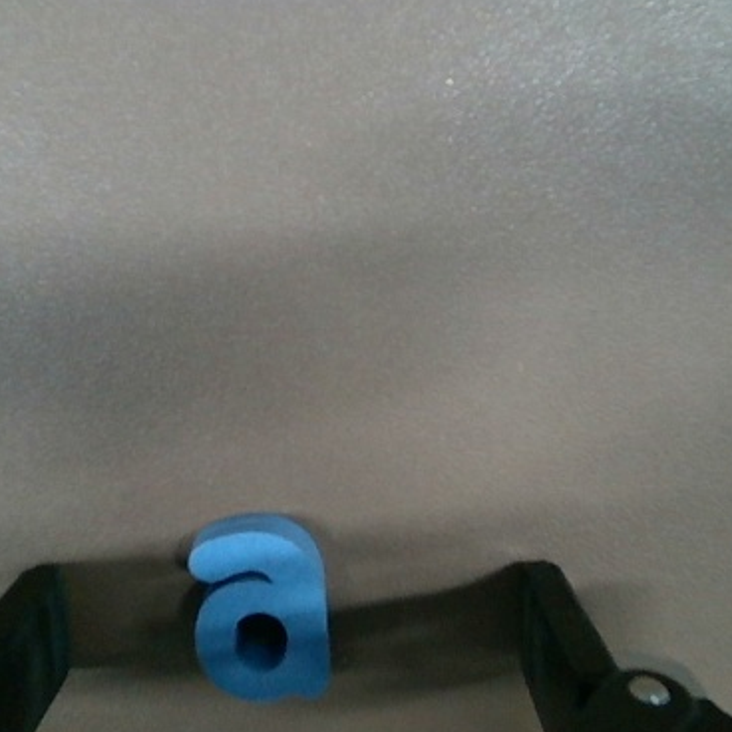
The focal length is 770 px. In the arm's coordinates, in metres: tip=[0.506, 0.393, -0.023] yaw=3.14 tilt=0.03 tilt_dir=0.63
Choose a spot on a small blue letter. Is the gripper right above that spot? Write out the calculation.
Small blue letter: at (265, 611)
Spot straight below the gripper: (295, 577)
Gap right in the picture ~ -0.004 m
Gap up in the picture ~ 0.007 m, ignoring height (the point only appears below the landing spot because of the viewpoint)
Picture right, in the arm's axes = (cos(yaw), sin(yaw)) = (cos(3.14), sin(3.14)) = (-1.000, 0.002)
Picture up, in the arm's axes = (-sin(yaw), cos(yaw)) = (-0.002, -1.000)
Move = gap right * picture right + gap up * picture up = -0.004 * (-1.000, 0.002) + 0.007 * (-0.002, -1.000) = (0.004, -0.007) m
Target = tip + move = (0.506, 0.393) + (0.004, -0.007) = (0.510, 0.386) m
Distance to move = sqrt(0.004**2 + (-0.007)**2) = 0.008 m
Lined up (within 0.02 m)? 0.008 < 0.02, so yes
